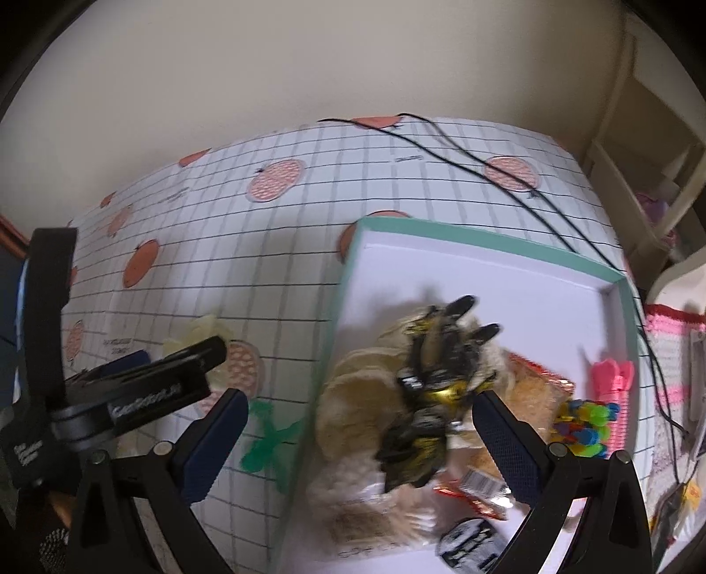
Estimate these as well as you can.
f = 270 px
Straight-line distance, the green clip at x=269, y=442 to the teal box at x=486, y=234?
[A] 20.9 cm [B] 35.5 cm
[A]
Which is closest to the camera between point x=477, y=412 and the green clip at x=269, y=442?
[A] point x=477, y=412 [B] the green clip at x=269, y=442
[A]
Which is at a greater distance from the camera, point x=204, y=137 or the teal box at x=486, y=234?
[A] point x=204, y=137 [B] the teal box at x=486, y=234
[A]
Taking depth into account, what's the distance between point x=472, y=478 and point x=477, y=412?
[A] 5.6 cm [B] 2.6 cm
[A]
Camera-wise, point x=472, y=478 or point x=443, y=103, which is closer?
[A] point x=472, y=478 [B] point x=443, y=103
[A]
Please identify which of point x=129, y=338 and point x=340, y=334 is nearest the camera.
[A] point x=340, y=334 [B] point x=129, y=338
[A]
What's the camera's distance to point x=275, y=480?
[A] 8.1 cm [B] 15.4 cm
[B]
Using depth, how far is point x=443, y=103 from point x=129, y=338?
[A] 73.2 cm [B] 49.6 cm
[B]
